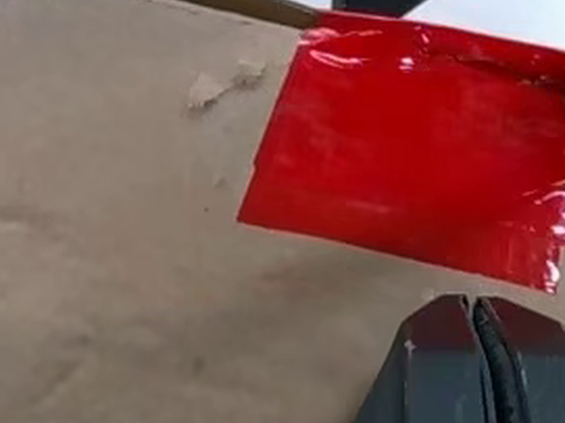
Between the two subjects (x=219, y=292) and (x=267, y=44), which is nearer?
(x=219, y=292)

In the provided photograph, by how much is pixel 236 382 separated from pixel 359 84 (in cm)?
5.7

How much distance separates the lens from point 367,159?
12.2 cm

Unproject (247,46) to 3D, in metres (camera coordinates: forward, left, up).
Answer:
(0.143, 0.005, 0.027)

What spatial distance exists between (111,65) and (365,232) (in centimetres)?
5.1

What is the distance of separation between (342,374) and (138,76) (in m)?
0.063

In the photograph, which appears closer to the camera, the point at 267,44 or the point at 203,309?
the point at 203,309

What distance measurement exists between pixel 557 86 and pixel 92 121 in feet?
0.251

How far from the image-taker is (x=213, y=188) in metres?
0.117

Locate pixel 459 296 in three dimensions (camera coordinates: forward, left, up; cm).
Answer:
(9.9, -2.2, -1.0)

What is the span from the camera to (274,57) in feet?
0.464

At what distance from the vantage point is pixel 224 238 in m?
0.110

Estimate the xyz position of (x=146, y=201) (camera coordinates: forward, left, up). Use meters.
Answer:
(0.119, 0.018, 0.001)

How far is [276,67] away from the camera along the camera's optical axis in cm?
13.9

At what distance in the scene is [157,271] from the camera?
0.107m

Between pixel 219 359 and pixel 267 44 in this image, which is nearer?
pixel 219 359

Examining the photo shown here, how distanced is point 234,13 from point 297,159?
4.2cm

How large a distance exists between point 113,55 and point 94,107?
12mm

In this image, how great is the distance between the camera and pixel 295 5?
15.3 centimetres

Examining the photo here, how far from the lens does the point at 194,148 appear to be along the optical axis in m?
0.125

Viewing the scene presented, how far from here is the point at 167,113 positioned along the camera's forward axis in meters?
0.130
